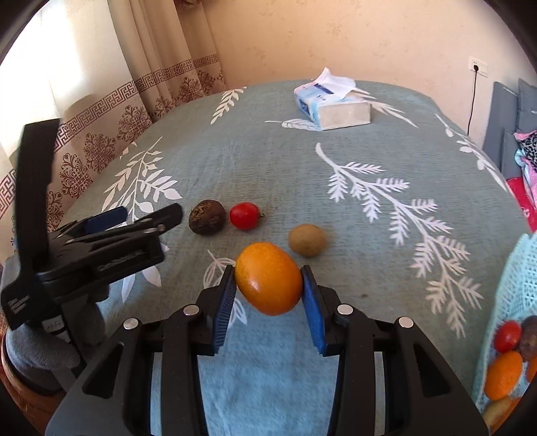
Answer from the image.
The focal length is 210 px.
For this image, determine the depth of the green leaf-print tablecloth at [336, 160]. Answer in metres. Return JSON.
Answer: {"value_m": 0.235}
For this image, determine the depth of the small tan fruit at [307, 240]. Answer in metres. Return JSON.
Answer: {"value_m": 0.153}
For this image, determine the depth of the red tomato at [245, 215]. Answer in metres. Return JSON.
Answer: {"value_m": 0.184}
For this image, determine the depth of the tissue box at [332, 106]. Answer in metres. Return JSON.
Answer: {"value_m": 0.259}
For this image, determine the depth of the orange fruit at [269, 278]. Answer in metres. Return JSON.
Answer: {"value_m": 0.102}
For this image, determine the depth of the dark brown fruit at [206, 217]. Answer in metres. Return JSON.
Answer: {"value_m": 0.191}
